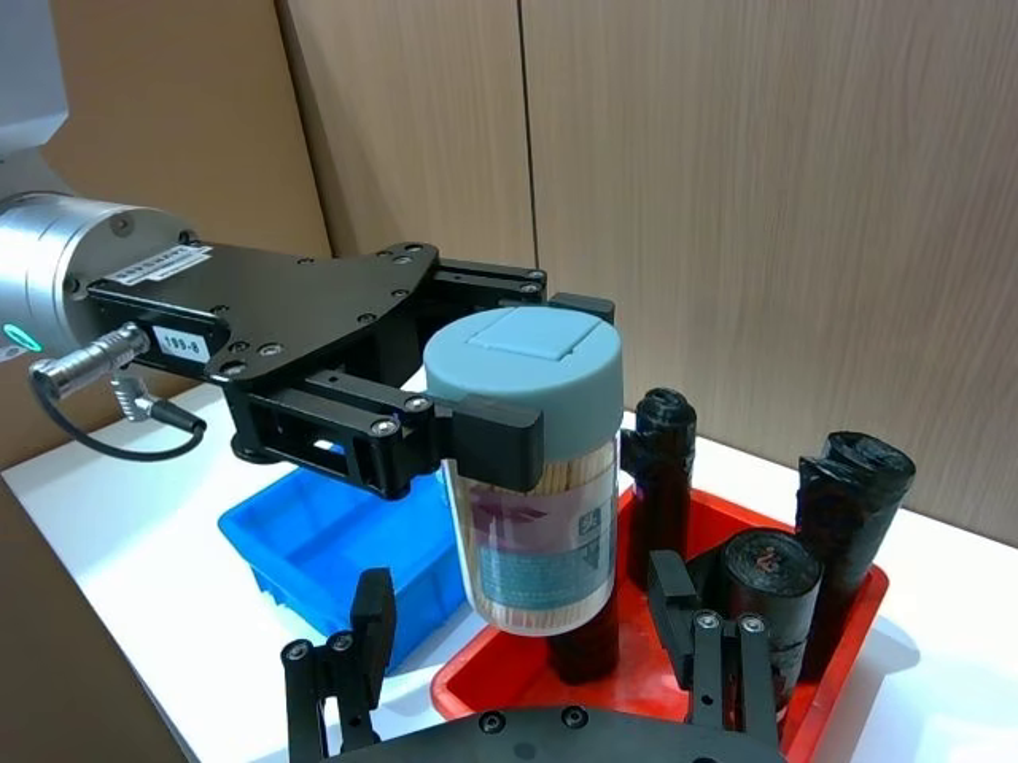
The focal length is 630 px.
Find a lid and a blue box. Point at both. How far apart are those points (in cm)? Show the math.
Lid: at (546, 358), depth ~ 14.9 cm
Blue box: at (312, 531), depth ~ 55.2 cm
Difference in the image plane ~ 22.7 cm
Depth difference = 55.2 - 14.9 = 40.3 cm
Straight-line distance = sqrt(difference in the image plane**2 + depth difference**2) = sqrt(22.7**2 + 40.3**2) = 46.3 cm
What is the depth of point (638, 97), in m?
0.540
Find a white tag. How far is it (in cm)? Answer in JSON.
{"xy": [178, 258], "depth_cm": 20.4}
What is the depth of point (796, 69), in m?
0.450
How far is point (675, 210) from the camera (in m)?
0.563
